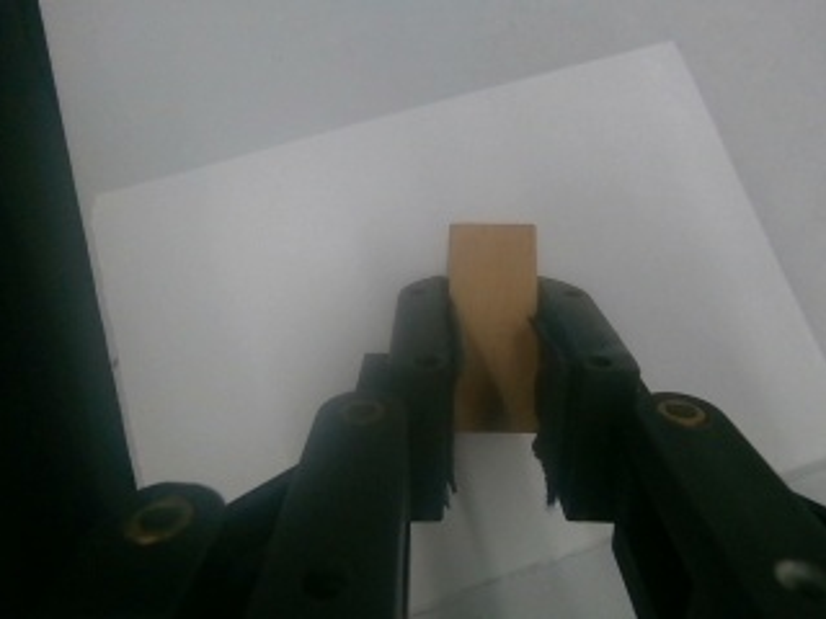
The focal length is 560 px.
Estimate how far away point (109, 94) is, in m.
0.134
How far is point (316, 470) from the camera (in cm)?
6.2
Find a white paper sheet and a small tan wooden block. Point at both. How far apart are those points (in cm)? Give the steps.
White paper sheet: pixel (259, 251), depth ~ 12.6 cm
Small tan wooden block: pixel (491, 251), depth ~ 9.3 cm
Difference across the image ~ 4.9 cm
Depth difference = 12.6 - 9.3 = 3.3 cm
Distance = sqrt(difference across the image**2 + depth difference**2) = sqrt(4.9**2 + 3.3**2) = 5.9 cm
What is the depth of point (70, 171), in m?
0.131
